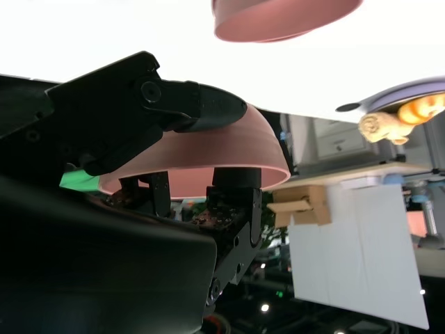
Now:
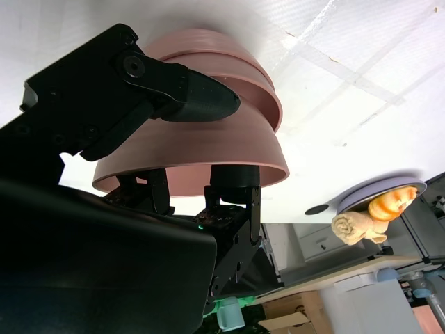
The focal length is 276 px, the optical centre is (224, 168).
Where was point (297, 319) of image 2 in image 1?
[301, 206]
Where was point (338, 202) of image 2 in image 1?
[370, 102]
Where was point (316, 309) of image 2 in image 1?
[319, 200]
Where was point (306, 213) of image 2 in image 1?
[336, 110]
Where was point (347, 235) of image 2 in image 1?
[371, 133]
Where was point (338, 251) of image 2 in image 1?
[353, 154]
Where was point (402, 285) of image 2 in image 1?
[404, 193]
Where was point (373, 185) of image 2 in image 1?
[410, 88]
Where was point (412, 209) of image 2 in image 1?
[439, 121]
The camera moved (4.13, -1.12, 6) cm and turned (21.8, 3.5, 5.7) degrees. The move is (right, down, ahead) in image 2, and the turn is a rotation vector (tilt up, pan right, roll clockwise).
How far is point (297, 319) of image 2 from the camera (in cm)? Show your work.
Same point in image 1: (301, 206)
Lens distortion: small
Without the rotation = (301, 206) rotated by (-21.8, -3.5, -5.7) degrees = (301, 315)
Shift in x = 301 - 297 = 4 px, too small to triangulate
Estimated depth ~ 187.0 cm
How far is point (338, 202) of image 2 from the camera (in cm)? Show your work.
Same point in image 1: (370, 102)
Lens distortion: small
Without the rotation = (370, 102) rotated by (-21.8, -3.5, -5.7) degrees = (344, 196)
Shift in x = 344 - 338 = 6 px, too small to triangulate
Estimated depth ~ 66.1 cm
